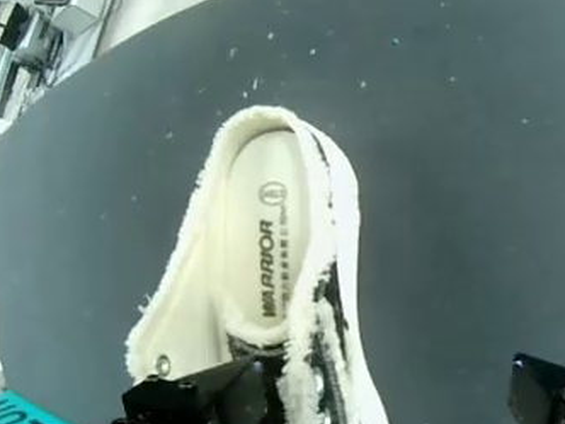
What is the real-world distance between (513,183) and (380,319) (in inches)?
4.13

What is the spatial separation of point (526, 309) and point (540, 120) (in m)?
0.107

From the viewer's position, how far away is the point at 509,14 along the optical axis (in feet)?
0.551

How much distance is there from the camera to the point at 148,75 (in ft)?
0.924

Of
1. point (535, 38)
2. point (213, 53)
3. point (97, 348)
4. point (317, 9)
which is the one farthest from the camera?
point (97, 348)

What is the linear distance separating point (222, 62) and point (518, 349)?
0.883 feet

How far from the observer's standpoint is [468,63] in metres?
0.177

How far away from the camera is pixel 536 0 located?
16.1cm

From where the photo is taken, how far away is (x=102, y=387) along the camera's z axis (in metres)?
0.283

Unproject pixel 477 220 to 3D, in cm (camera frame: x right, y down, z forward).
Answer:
(10.1, 0.4, 16.8)

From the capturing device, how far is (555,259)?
14.8cm

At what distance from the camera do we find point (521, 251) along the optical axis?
157 mm

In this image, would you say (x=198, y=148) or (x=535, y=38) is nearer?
(x=535, y=38)

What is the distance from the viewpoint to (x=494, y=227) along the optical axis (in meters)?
0.164

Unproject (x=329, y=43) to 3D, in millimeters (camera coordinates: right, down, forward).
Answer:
(24, -109, 214)

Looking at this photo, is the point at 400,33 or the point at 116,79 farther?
the point at 116,79

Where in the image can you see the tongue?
(278, 423)

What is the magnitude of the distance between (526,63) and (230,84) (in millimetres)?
192
